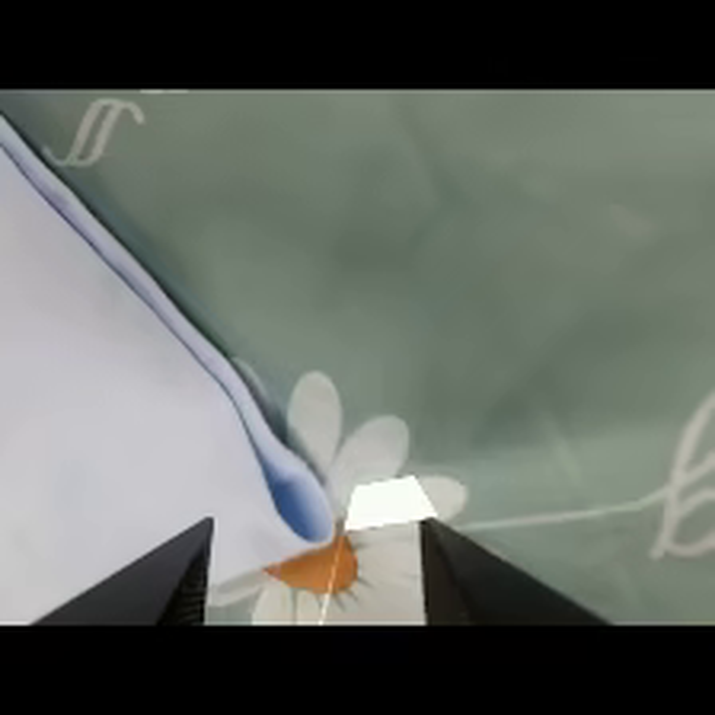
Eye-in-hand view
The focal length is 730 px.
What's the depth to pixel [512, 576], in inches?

6.1 inches

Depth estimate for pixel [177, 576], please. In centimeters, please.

15.7 centimeters

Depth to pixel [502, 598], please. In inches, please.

5.6 inches

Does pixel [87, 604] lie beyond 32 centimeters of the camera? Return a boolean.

false

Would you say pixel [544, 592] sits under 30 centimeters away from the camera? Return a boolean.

true

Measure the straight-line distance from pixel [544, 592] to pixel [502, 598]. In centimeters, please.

1.0 centimeters

